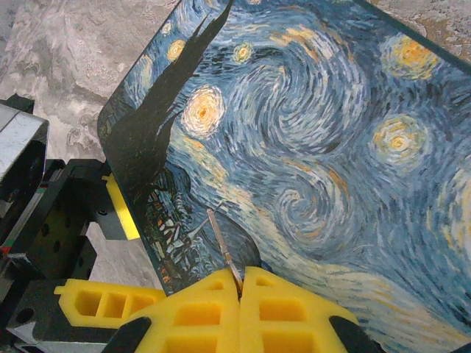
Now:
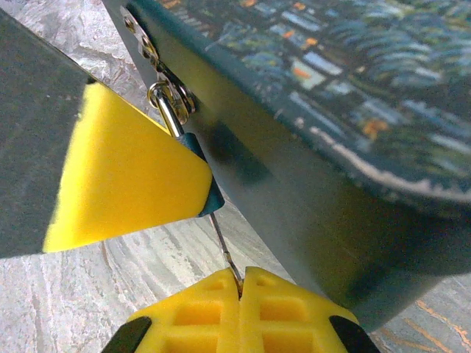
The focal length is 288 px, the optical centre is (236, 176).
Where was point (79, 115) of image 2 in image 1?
out of view
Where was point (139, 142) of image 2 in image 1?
out of view
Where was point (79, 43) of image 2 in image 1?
[76, 82]
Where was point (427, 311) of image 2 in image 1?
out of view
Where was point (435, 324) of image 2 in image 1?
out of view
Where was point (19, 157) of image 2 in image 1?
out of view
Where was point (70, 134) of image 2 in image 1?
out of view
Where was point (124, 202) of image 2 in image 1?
out of view
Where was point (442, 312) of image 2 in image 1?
out of view
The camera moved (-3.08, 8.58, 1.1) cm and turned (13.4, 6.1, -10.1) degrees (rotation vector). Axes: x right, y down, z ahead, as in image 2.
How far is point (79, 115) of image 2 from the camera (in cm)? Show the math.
Match in image 1: out of view, so can't triangulate
Estimated depth ≈ 5.5 cm
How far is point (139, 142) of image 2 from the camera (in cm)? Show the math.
Match in image 1: out of view, so can't triangulate
Estimated depth ≈ 6.2 cm
